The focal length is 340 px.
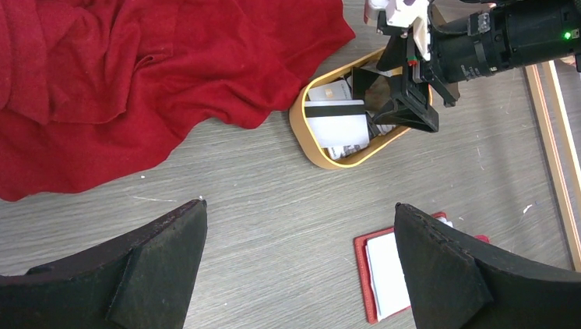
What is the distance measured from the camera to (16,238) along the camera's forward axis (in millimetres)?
273

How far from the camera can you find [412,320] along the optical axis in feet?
1.394

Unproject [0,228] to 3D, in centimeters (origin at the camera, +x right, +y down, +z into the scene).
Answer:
(-22.6, 5.0, 26.9)

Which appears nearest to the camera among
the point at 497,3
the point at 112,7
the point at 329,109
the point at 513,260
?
the point at 513,260

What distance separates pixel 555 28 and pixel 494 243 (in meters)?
0.369

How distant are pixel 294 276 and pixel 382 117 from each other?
203 mm

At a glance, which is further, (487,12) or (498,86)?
(498,86)

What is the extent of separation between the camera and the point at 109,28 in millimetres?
285

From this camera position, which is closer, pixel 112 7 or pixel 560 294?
pixel 560 294

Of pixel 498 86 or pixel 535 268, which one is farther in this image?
pixel 498 86

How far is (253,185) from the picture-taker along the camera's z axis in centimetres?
35.8

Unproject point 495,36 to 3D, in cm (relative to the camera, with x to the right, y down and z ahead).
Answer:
(17.1, -10.7, 27.0)

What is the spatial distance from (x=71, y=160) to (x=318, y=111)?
0.241 meters

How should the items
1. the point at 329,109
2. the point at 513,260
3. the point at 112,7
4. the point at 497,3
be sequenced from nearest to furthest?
the point at 513,260
the point at 497,3
the point at 112,7
the point at 329,109

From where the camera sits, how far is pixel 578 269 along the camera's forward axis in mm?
583

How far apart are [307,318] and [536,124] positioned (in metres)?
0.545

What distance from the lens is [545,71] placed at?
56.2 cm

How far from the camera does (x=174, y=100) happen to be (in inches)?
12.10

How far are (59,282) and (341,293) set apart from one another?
0.364 metres

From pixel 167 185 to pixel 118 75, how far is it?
10.5 cm

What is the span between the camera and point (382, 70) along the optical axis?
40.0 centimetres

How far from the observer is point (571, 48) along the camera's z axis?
0.247 meters

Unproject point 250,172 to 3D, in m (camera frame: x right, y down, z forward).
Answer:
(-0.042, 0.009, 0.358)
